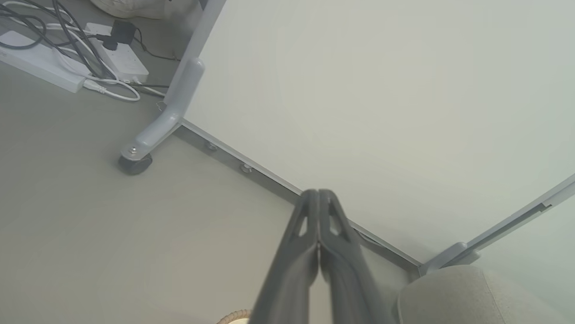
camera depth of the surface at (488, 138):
668 millimeters
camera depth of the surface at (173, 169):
757 millimeters
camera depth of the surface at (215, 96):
735 millimeters
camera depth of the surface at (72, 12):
980 millimeters
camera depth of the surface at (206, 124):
784 millimeters
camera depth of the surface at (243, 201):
813 millimeters
